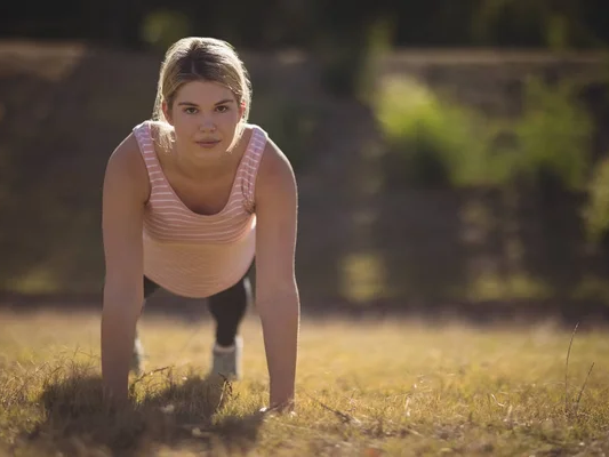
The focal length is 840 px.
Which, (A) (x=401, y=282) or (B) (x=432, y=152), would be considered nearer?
(A) (x=401, y=282)

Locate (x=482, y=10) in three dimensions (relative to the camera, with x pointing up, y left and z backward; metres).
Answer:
(5.92, -4.84, -22.77)

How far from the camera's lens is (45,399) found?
348 cm

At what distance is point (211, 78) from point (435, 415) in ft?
5.85

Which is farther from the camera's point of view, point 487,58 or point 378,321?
point 487,58

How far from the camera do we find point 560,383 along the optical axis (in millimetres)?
4322

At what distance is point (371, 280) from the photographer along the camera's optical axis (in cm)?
1367

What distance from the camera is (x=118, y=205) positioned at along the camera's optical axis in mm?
3901

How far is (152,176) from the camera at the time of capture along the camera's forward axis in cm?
407

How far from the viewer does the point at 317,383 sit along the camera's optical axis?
4.77m

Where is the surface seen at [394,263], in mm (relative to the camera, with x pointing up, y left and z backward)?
(-595, -1541, -14290)

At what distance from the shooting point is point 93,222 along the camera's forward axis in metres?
15.3

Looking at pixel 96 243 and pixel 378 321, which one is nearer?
pixel 378 321

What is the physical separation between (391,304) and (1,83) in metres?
10.6

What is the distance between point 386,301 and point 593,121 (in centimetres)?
774

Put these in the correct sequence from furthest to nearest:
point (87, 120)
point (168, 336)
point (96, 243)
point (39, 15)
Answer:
point (39, 15), point (87, 120), point (96, 243), point (168, 336)

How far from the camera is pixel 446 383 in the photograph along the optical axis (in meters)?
4.65

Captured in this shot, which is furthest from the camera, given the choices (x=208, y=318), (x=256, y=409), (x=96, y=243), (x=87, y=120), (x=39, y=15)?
(x=39, y=15)

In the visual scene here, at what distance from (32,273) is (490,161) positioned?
29.2 ft

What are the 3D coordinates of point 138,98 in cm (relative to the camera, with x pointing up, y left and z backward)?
(287, 366, -1845)

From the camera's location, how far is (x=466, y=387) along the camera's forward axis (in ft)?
14.8

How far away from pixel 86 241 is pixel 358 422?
39.6 feet

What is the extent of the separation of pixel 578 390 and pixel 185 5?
18.3 m
